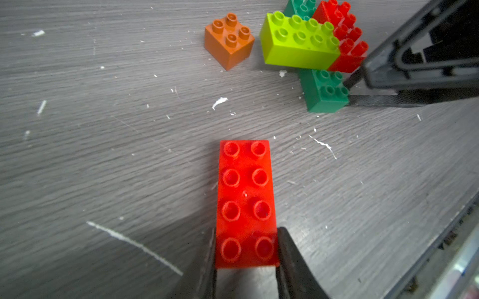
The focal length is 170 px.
Along the camera's left-right direction, which way would the lime green brick at column 300, row 44 have to move to get closer to the orange square brick at column 228, row 37: left or right?
left
Of the orange square brick at column 228, row 37 or the lime green brick at column 300, row 44, which would a right-moving sweep hit last?
the lime green brick
